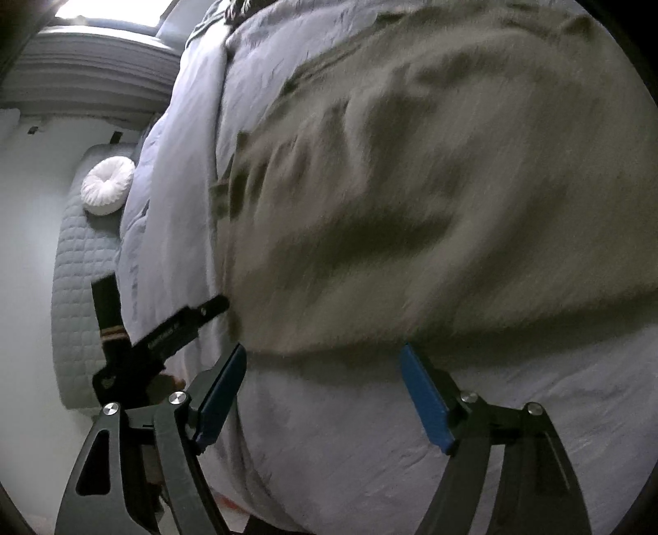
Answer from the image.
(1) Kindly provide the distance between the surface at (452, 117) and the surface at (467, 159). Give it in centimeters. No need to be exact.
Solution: 3 centimeters
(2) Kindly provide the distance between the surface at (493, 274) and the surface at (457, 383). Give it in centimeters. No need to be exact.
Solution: 6 centimeters
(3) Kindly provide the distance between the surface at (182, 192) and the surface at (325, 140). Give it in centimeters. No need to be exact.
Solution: 32 centimeters
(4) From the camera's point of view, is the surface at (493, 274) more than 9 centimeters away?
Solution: yep
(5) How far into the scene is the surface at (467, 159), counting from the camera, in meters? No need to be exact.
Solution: 0.12 meters or so.
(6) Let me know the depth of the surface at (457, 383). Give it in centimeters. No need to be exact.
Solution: Looks like 12 centimeters.
